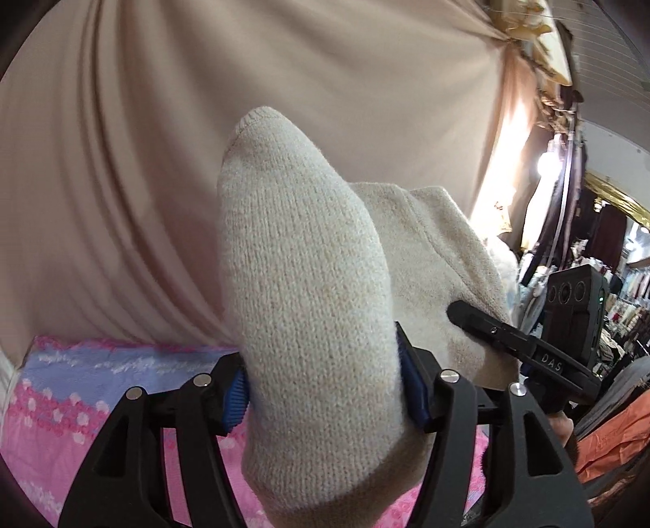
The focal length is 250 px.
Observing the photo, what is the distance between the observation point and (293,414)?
78mm

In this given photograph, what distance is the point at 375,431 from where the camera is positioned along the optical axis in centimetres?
7.6

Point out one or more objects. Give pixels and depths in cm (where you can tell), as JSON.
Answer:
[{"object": "orange cloth", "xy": [609, 438]}, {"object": "cream knitted garment", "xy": [308, 292], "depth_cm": 9.0}, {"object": "beige curtain", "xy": [202, 122], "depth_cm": 29.1}]

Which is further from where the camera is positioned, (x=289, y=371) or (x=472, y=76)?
(x=472, y=76)

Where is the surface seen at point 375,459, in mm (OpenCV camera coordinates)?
(20, 74, 72)

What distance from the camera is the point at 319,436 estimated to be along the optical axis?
0.245ft

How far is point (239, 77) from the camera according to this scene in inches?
10.35

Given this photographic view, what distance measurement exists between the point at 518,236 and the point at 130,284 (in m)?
1.628

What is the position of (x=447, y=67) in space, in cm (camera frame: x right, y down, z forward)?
(26.1, -41.6, 35.3)

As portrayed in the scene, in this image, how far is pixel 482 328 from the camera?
0.160 meters

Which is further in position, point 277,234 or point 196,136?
point 196,136

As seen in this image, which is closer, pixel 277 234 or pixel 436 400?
pixel 436 400

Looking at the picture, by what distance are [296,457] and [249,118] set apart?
16.3 cm

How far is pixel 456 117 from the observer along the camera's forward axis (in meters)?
0.441

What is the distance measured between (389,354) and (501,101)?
31.62 inches

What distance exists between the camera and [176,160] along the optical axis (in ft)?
1.043

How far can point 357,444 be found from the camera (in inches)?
2.90

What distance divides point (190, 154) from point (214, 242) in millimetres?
172
